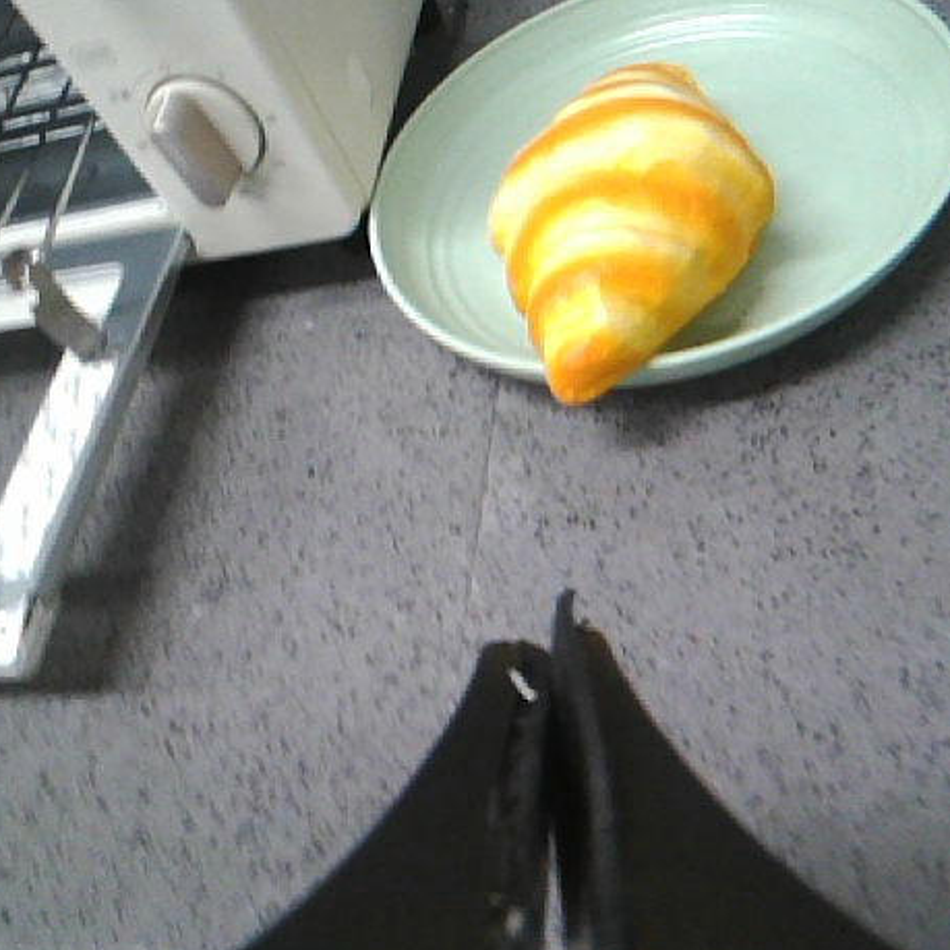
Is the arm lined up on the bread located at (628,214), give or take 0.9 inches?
No
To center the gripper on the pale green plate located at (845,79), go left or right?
That's right.
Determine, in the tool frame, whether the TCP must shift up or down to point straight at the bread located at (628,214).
The gripper should go up.
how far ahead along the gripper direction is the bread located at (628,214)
17.6 centimeters forward.
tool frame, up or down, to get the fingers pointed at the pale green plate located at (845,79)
The gripper should go up.
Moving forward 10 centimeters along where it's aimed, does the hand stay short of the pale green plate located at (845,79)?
Yes
